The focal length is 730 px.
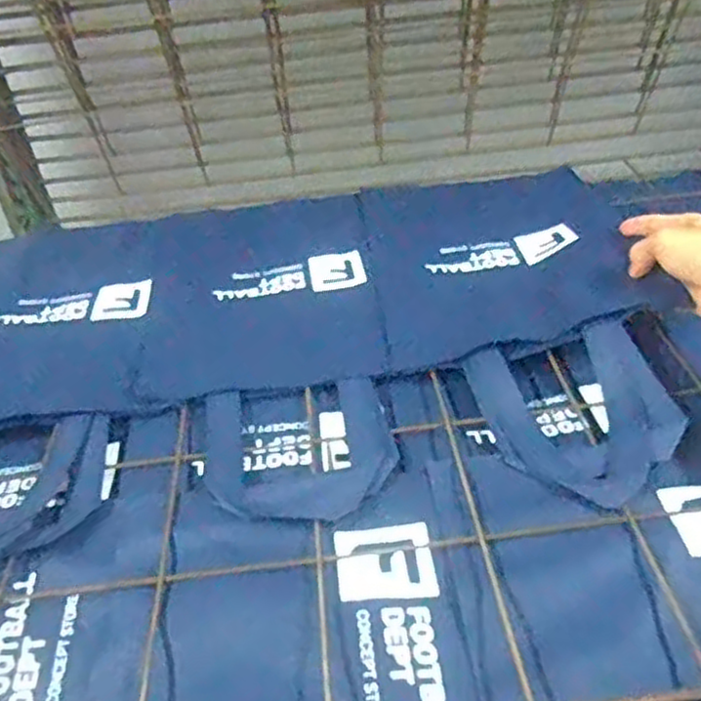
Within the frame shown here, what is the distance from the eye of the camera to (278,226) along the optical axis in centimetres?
79.8

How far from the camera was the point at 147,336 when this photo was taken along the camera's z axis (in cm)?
66.4

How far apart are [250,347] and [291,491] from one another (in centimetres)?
17.6

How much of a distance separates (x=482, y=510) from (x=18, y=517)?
316 millimetres

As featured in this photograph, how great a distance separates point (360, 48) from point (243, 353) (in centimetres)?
34.7

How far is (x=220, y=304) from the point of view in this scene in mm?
700

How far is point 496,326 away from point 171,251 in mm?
358

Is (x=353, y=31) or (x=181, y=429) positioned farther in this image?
(x=353, y=31)

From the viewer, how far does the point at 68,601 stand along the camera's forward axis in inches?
17.81

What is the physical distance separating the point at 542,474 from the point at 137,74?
1.845 feet

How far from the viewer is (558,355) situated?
59.6 centimetres

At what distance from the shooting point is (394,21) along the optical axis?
2.375ft

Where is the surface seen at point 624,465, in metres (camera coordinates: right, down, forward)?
(0.184, 0.077, 0.490)

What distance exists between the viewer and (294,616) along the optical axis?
429mm

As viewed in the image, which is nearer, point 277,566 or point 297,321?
point 277,566

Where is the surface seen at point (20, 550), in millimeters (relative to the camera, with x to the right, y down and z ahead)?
(-217, 132, 480)

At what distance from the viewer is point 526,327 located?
62.2 cm

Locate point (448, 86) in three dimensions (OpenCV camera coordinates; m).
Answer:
(0.106, -0.286, 0.787)

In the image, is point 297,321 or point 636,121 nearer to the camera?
point 297,321

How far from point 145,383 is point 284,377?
11.6cm

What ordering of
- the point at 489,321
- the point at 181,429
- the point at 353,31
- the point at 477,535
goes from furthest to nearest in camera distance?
1. the point at 353,31
2. the point at 489,321
3. the point at 181,429
4. the point at 477,535

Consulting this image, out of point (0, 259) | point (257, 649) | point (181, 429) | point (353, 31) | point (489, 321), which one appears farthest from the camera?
point (0, 259)

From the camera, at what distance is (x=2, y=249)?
2.761 ft
